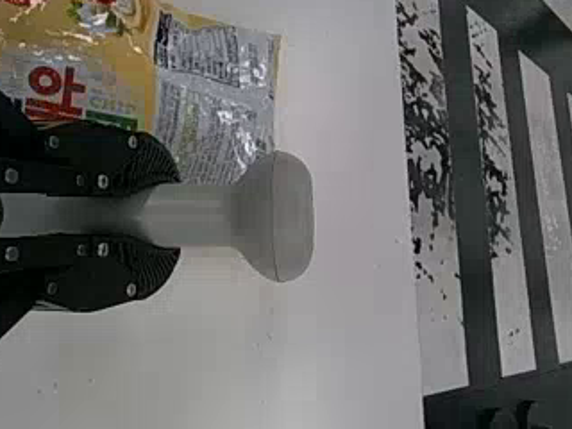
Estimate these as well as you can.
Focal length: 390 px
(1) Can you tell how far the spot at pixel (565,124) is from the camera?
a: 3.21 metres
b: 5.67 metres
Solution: a
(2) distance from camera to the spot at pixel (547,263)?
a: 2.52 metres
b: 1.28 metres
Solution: a
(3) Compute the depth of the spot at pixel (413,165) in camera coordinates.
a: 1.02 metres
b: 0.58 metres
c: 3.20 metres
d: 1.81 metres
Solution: d
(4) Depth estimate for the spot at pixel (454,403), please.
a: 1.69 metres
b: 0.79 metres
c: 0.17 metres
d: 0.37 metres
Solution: a
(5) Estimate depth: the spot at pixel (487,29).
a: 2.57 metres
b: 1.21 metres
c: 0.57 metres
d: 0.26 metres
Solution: a
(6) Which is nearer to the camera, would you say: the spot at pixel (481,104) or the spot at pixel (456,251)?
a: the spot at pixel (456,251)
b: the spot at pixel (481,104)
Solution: a
